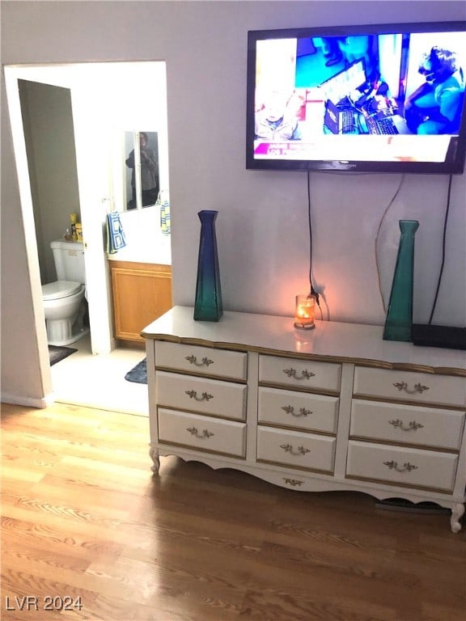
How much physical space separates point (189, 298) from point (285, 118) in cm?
103

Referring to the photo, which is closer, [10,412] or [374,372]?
[374,372]

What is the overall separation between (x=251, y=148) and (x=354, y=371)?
110 cm

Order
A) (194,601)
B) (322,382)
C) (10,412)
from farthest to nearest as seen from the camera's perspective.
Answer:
(10,412)
(322,382)
(194,601)

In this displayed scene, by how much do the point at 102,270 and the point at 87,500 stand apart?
1817 millimetres

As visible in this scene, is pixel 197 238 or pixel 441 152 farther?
pixel 197 238

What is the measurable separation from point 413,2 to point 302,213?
3.11 ft

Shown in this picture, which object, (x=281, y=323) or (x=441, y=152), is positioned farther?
(x=281, y=323)

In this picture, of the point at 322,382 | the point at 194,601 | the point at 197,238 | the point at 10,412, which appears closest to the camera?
the point at 194,601

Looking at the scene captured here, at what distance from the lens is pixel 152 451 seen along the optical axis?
248 cm

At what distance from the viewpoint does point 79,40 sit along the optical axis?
2506mm

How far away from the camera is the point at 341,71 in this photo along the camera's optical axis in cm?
209

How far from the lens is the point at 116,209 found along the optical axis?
384 centimetres

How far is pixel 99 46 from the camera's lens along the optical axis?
2477mm

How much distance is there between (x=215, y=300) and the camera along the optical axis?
2.43 meters

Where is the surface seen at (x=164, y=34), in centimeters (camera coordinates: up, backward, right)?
(129, -237, -32)

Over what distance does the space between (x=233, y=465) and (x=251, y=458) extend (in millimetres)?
104

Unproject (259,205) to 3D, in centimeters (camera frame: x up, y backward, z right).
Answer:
(51, -246, 13)

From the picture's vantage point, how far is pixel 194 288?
2680 millimetres

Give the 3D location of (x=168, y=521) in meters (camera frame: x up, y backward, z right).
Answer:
(-0.91, -2.19, -0.28)

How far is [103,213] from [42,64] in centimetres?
119

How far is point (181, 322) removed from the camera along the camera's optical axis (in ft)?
8.05

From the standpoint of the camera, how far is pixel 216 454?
7.82 feet
